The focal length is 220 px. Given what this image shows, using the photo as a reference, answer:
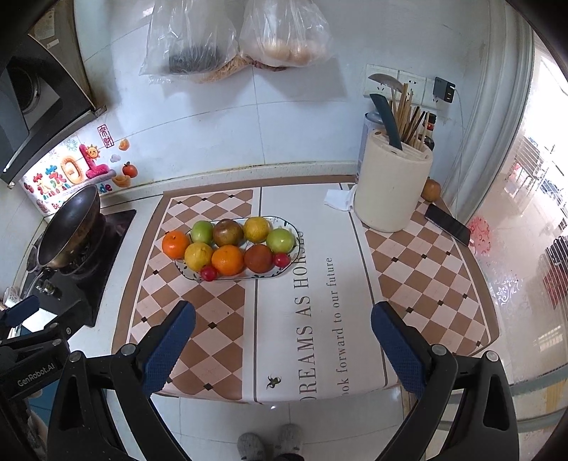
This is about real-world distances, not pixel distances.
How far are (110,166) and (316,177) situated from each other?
673 millimetres

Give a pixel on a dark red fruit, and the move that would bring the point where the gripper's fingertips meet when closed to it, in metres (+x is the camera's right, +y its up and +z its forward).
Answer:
(258, 258), offset (-0.045, 0.004, 0.269)

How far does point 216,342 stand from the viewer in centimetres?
35.5

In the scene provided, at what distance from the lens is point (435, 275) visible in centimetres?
40.0

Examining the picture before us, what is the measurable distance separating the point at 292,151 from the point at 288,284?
1.190 ft

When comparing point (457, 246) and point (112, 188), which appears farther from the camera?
point (112, 188)

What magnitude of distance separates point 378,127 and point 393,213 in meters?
0.202

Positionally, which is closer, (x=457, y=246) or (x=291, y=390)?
(x=291, y=390)

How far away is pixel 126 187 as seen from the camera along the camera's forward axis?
0.604 meters

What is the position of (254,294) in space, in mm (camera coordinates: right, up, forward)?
(-56, -104, 412)

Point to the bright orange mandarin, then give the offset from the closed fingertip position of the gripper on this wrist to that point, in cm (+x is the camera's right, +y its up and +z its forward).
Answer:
(175, 244), offset (-22.1, 2.9, 28.3)

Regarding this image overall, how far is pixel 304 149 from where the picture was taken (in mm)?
566

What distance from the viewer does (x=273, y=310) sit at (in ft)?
1.279

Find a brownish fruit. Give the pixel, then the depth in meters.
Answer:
(228, 232), 0.434 meters

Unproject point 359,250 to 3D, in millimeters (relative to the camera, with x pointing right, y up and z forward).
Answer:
(168, -21, 458)

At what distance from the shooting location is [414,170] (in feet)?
1.128

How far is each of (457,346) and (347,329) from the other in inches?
9.76

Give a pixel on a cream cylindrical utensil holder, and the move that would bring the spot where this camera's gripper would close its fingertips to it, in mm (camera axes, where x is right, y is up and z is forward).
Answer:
(392, 187), offset (216, 141, 259)

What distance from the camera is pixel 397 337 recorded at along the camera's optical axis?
0.082 metres

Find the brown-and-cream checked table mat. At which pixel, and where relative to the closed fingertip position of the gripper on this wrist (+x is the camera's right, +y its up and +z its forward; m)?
(199, 301), offset (-0.168, -0.086, 0.276)

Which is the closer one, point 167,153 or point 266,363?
point 266,363

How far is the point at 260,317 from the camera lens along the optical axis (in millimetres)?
382

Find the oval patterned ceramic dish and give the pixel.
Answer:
(276,223)
